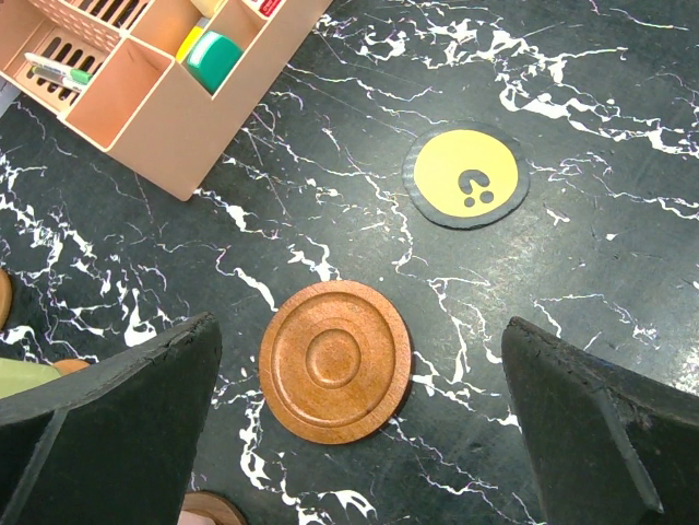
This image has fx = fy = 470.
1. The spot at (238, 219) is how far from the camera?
approx. 392 millimetres
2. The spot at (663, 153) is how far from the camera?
approx. 295 millimetres
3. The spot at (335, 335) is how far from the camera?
approx. 327 millimetres
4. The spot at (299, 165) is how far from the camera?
approx. 387 millimetres
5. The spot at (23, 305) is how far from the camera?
approx. 446 millimetres
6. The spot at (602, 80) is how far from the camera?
approx. 322 millimetres
